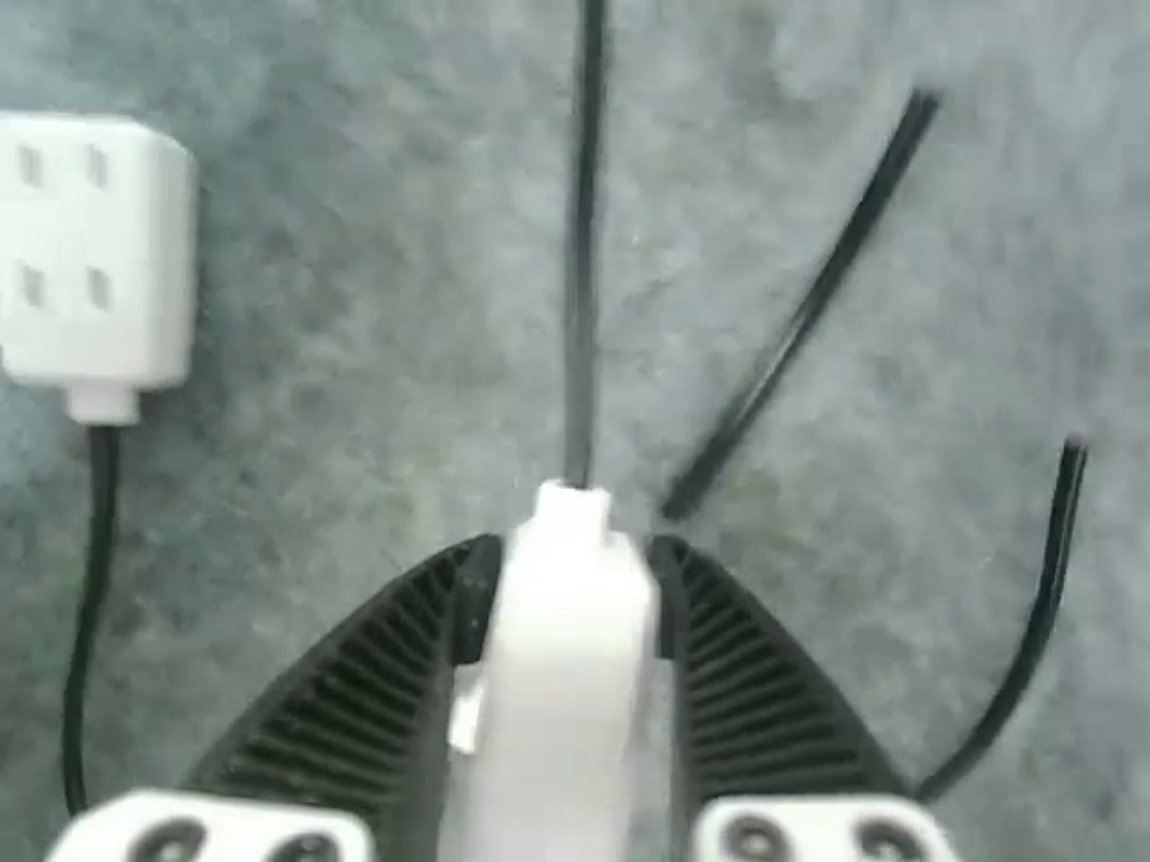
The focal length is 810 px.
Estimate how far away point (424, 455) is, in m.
0.174
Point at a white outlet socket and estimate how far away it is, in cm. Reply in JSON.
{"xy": [90, 243], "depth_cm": 14.8}
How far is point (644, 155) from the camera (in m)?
0.172
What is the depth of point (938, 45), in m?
0.175
